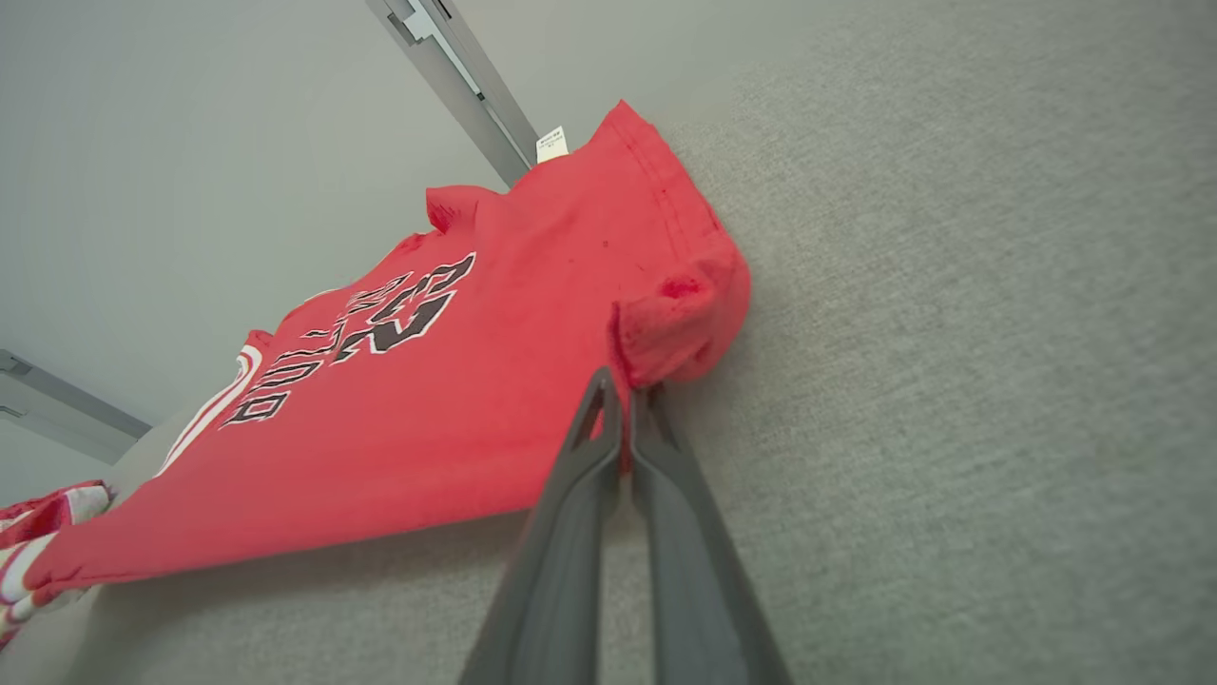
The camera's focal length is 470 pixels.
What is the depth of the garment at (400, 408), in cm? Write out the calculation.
Real span ≈ 25.9 cm
Edge pixels: (194, 567), (692, 185)
Apparent span = √((692 − 194)² + (567 − 185)²) = 628 px
Depth = focal length × real span ÷ apparent span = 470 × 25.9 ÷ 628 = 19.4 cm
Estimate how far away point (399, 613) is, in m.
0.148
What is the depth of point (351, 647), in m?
0.149
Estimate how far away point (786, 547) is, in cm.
10.8
